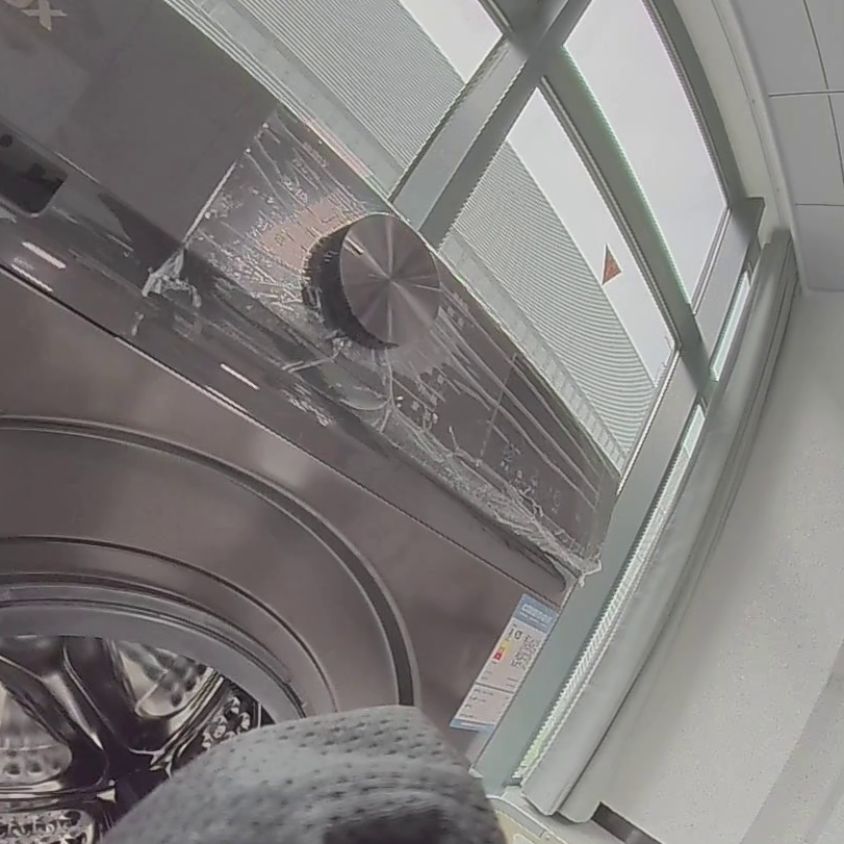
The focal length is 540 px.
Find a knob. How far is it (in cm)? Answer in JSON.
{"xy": [372, 277], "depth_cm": 22.1}
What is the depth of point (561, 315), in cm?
152.7
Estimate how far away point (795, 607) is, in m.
1.855
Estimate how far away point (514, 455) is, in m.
0.318
